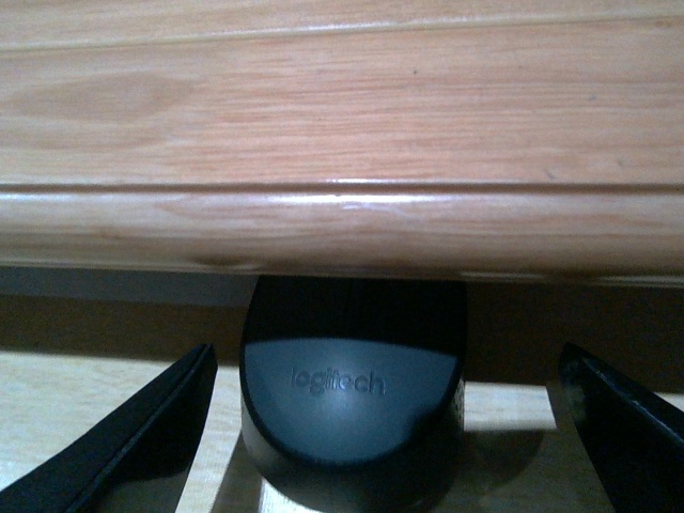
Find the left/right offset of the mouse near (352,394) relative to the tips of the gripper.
For the mouse near (352,394): 0.6cm left.
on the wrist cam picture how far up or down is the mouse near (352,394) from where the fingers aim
Jog 0.3cm down.
